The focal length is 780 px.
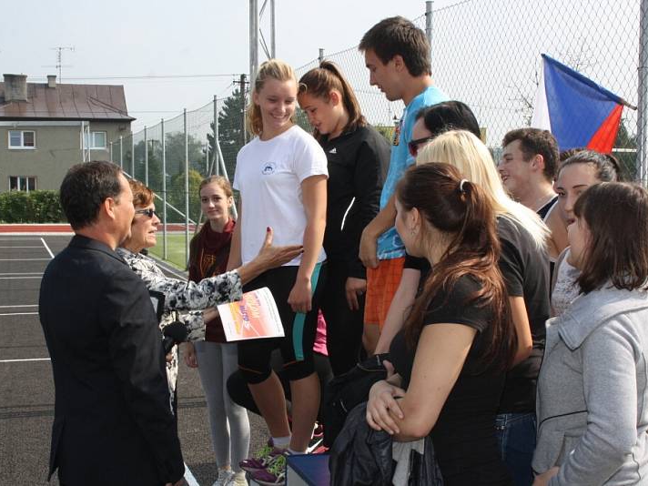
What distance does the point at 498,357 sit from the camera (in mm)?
2229

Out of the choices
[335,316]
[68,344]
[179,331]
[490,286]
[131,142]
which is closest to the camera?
[490,286]

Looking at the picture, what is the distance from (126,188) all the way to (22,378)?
218 inches

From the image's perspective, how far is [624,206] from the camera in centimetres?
227

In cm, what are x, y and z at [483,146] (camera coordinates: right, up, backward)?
(54, 32, -263)

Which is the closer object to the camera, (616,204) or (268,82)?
(616,204)

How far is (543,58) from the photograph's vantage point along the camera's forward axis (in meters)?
4.57

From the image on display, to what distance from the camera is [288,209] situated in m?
3.81

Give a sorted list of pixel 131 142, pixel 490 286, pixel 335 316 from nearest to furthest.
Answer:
pixel 490 286 → pixel 335 316 → pixel 131 142

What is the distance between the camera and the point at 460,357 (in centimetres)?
215

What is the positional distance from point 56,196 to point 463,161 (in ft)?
134

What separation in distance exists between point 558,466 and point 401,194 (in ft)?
3.11

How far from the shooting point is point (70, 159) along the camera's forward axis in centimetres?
5445

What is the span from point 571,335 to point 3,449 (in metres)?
4.53

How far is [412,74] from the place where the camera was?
3.72 metres

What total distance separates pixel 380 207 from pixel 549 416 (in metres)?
1.55

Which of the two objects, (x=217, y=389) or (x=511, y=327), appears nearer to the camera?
(x=511, y=327)

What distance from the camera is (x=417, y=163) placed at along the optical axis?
8.49 feet

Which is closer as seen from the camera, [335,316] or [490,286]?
[490,286]

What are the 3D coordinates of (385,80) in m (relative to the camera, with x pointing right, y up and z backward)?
(0.30, 0.79, -3.77)

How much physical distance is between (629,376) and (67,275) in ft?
5.91

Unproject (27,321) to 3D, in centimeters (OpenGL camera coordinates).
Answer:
(-428, -114, -1118)

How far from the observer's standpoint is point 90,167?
2.79 m
